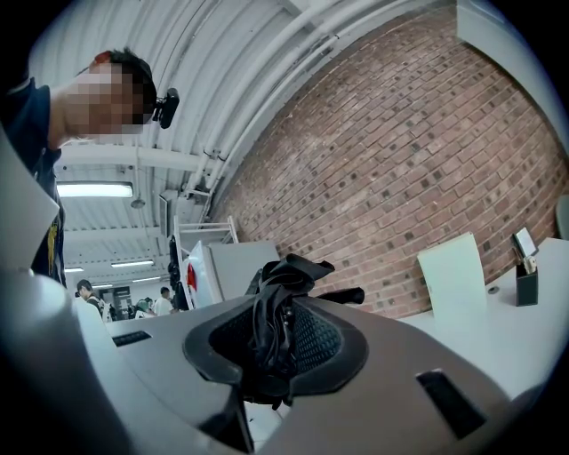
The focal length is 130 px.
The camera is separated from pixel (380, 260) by 23.5 inches.
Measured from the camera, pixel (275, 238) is 43.5 inches away.
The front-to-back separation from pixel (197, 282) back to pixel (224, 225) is 28.7 inches.
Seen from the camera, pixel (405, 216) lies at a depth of 20.2 inches.
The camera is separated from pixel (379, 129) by 21.4 inches.
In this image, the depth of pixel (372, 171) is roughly 23.7 inches.
